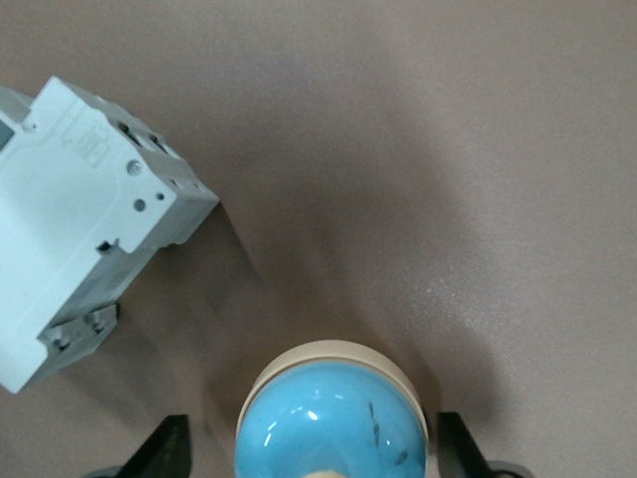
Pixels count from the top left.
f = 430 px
Q: Do you know how far the fingertips are from the white circuit breaker (millimeters)?
A: Estimated at 110 mm.
Q: Which way and how far, on each of its three axes, should the hand travel to reach the glossy blue dome (millimeters)?
A: Go 6 mm to the right, 25 mm up and 46 mm back.
